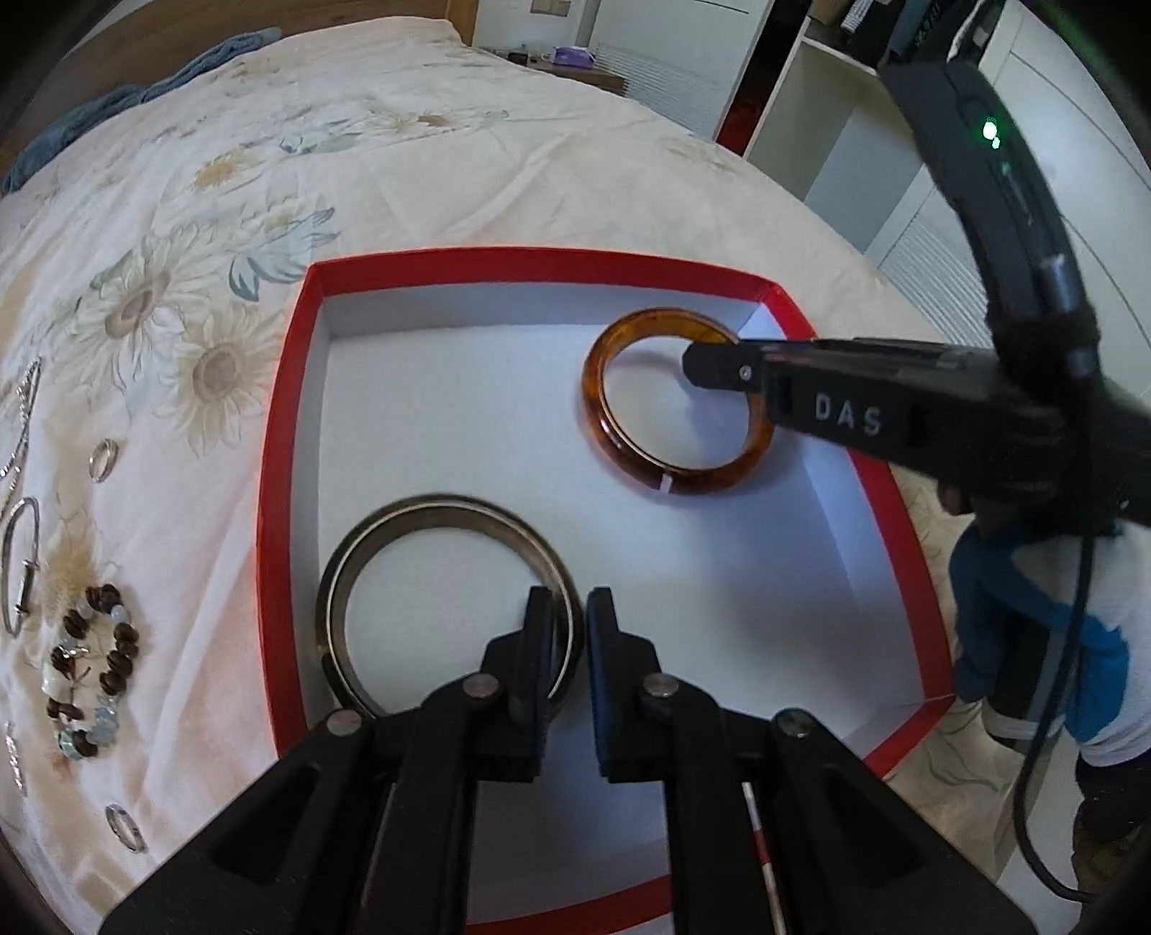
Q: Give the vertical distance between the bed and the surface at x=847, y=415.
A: It's 7.0 centimetres up.
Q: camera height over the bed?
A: The camera is at 12.5 centimetres.
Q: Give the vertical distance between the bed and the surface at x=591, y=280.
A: It's 1.5 centimetres up.
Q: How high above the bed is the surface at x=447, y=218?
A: Its height is 0.0 centimetres.
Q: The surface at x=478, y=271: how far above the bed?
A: It's 2.1 centimetres up.
